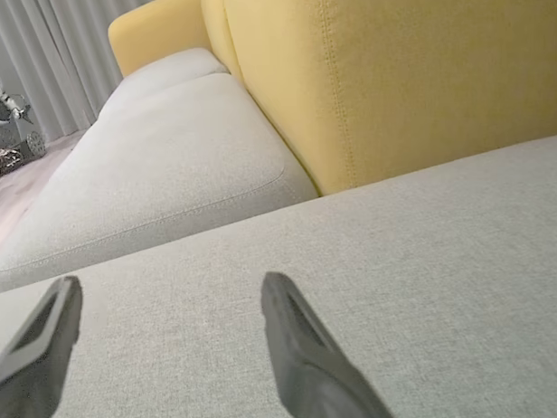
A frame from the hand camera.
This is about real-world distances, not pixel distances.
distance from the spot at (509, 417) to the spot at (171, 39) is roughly 285.9 cm
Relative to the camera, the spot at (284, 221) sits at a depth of 46.3 cm.
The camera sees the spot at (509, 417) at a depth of 22.7 cm.
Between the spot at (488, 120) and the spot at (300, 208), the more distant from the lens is the spot at (488, 120).
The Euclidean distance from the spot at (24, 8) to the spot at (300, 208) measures 374.2 cm.
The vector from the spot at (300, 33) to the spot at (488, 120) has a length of 24.9 cm.
